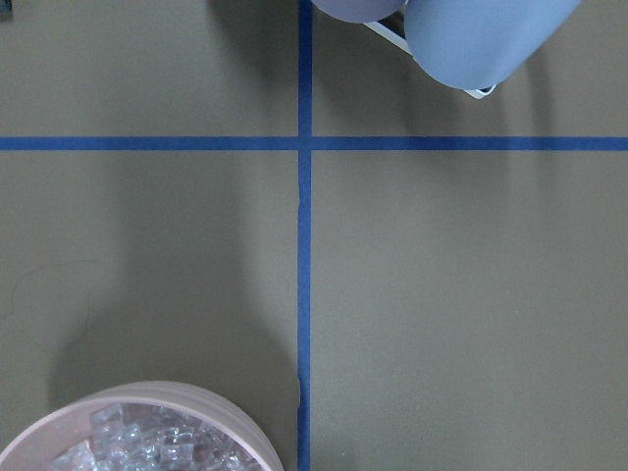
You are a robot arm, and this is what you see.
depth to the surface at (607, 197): 341 mm
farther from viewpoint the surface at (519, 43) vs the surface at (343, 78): the surface at (343, 78)
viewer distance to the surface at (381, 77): 335 mm
